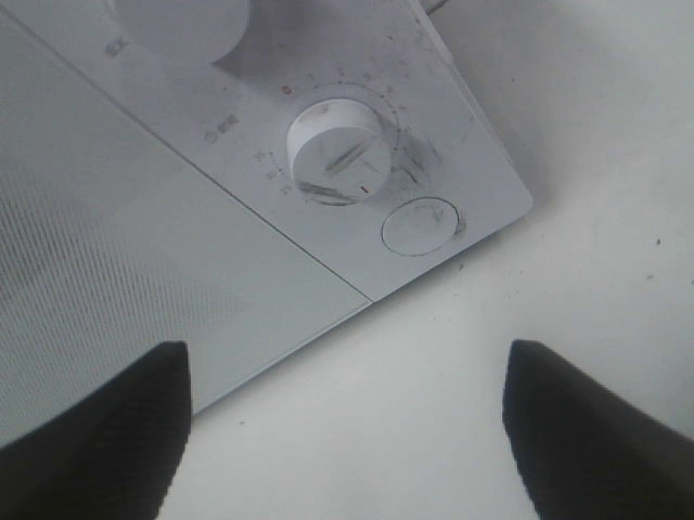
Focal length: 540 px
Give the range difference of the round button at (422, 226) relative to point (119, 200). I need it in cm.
3.4
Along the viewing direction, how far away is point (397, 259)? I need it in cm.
25.4
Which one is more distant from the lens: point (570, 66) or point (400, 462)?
point (570, 66)
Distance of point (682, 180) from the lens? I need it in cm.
23.3
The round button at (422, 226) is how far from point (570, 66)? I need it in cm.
14.8
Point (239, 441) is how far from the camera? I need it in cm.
30.6
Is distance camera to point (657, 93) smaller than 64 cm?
Yes.
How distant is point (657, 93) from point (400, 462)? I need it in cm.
21.3
